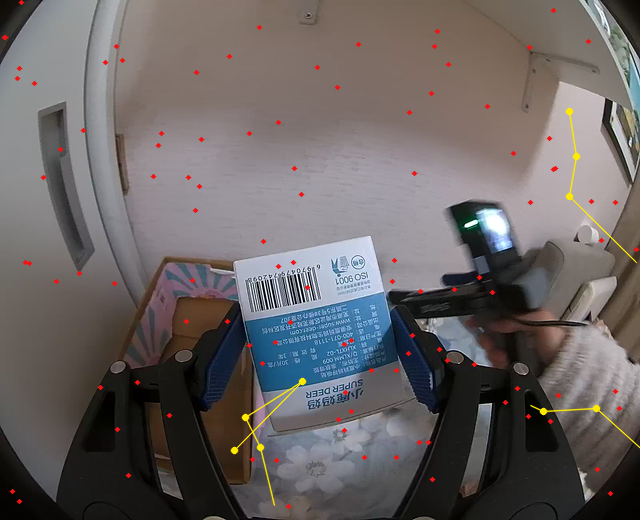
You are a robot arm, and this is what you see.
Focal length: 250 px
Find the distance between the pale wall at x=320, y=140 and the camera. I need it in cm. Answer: 28.1 cm
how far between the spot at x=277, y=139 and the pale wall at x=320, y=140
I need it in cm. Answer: 5.3 cm
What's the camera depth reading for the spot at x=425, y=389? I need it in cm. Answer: 6.9 cm
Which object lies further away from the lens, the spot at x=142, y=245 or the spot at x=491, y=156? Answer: The spot at x=142, y=245
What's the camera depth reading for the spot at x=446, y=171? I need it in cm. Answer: 31.2 cm
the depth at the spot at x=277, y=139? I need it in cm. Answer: 27.5 cm
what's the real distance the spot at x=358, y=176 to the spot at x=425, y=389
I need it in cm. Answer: 28.7 cm
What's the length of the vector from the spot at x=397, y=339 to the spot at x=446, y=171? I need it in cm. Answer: 30.3 cm
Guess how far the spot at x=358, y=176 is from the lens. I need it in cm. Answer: 31.5 cm
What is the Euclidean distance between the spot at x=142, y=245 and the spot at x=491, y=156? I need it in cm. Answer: 59.3 cm
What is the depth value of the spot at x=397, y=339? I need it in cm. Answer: 10.2 cm
